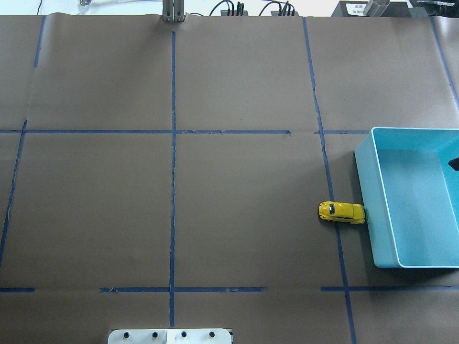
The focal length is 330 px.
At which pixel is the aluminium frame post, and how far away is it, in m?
(172, 10), 0.990 m
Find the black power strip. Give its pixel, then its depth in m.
(289, 10), 1.129 m
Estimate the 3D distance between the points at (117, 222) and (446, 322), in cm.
77.1
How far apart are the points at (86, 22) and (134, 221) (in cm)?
64.4
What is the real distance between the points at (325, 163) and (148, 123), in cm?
47.7
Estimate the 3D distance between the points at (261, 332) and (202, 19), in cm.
88.4
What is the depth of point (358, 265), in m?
0.784
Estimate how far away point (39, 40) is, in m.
0.997
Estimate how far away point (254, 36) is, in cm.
102.0
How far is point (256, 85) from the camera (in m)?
0.950
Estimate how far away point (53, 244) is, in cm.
79.0
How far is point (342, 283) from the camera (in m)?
0.765
